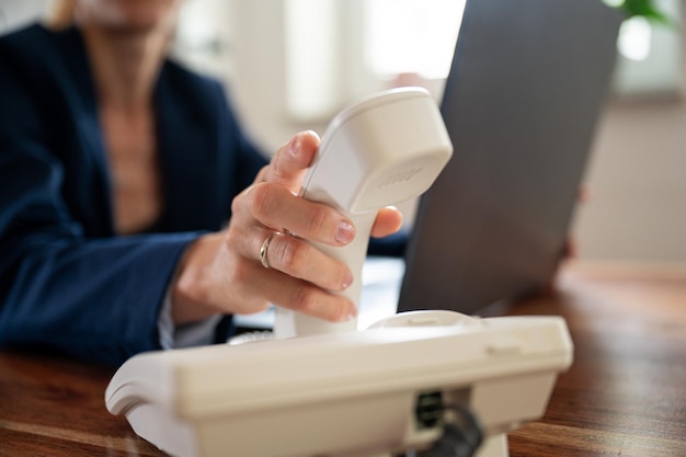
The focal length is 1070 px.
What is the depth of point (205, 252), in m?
0.90
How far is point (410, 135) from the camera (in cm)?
62.6
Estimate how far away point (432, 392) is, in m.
0.58
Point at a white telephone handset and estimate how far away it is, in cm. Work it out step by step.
Pixel: (370, 178)
Endpoints: (292, 335), (414, 88)
Size in pixels = √((414 − 292)² + (335 − 88)²) = 275 px
True size ≈ 16.5 cm
Distance = focal length × true size / size in pixels = 1070 × 16.5 / 275 = 64.2 cm
